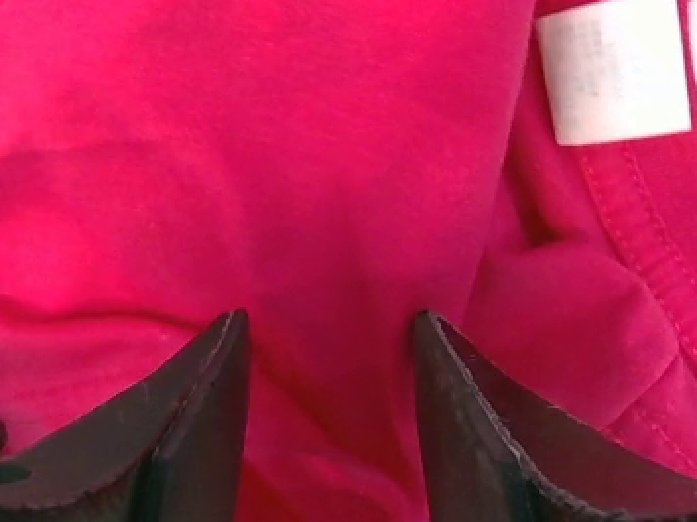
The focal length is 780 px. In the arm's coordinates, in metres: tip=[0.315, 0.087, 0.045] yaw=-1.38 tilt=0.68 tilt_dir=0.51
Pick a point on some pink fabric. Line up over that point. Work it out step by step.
Pink fabric: pixel (91, 54)
Going straight down, the gripper lands at: (345, 310)
Offset right in the image ≈ -0.051 m
Offset up in the image ≈ 0.053 m
Image right, in the arm's axes = (cos(yaw), sin(yaw)) = (cos(-1.38), sin(-1.38)) = (0.190, -0.982)
Image up, in the arm's axes = (-sin(yaw), cos(yaw)) = (0.982, 0.190)
Move = offset right × image right + offset up × image up = -0.051 × (0.190, -0.982) + 0.053 × (0.982, 0.190) = (0.042, 0.060) m
Goal = tip + move = (0.315, 0.087) + (0.042, 0.060) = (0.357, 0.147) m
Length of the move = √(0.042² + 0.060²) = 0.073 m
Lined up before moving (within 0.02 m)? 0.073 ≥ 0.02, so no
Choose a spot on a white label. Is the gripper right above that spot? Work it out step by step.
White label: pixel (617, 73)
Going straight down, the gripper lands at: (345, 310)
Offset right in the image ≈ 0.050 m
Offset up in the image ≈ 0.049 m
Image right, in the arm's axes = (cos(yaw), sin(yaw)) = (cos(-1.38), sin(-1.38)) = (0.190, -0.982)
Image up, in the arm's axes = (-sin(yaw), cos(yaw)) = (0.982, 0.190)
Move = offset right × image right + offset up × image up = 0.050 × (0.190, -0.982) + 0.049 × (0.982, 0.190) = (0.058, -0.040) m
Goal = tip + move = (0.315, 0.087) + (0.058, -0.040) = (0.373, 0.047) m
Length of the move = √(0.058² + (-0.040)²) = 0.070 m
Lined up (within 0.02 m)? 0.070 ≥ 0.02, so no
